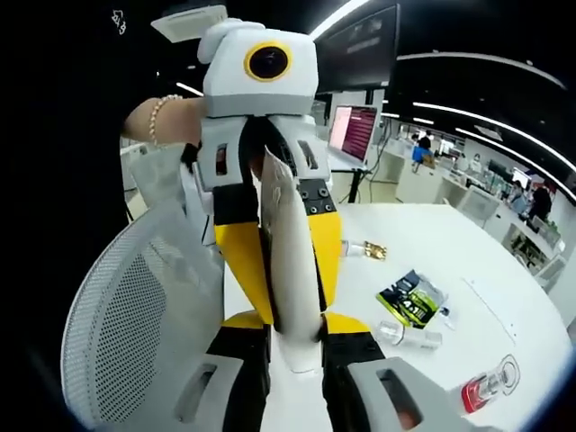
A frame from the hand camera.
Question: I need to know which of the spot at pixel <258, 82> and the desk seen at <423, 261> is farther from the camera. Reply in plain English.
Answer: The desk seen at <423, 261>.

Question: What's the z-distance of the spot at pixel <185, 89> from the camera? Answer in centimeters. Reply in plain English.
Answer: It's about 352 centimetres away.

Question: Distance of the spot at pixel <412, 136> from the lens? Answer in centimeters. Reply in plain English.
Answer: It's 438 centimetres away.

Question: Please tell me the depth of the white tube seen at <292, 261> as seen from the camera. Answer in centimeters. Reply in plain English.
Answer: 7 centimetres.

